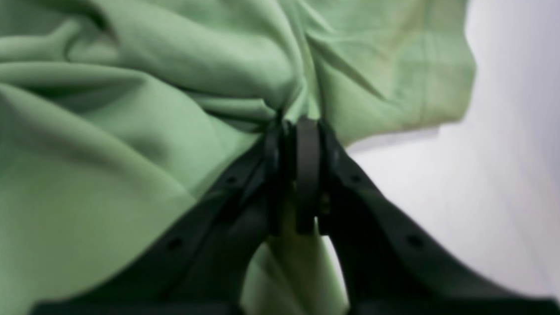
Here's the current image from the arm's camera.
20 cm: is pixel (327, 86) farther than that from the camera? No
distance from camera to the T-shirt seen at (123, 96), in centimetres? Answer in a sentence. The T-shirt seen at (123, 96) lies at roughly 10.9 cm from the camera.
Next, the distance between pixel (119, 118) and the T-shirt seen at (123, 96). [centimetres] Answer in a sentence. Pixel (119, 118) and the T-shirt seen at (123, 96) are 0.9 cm apart.
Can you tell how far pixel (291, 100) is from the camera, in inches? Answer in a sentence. Along the camera's viewing axis, pixel (291, 100) is 4.6 in out.
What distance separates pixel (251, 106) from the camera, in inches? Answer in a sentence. In this image, the depth of pixel (251, 106) is roughly 4.4 in.
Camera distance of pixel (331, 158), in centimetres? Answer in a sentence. The distance between the lens and pixel (331, 158) is 9.2 cm.
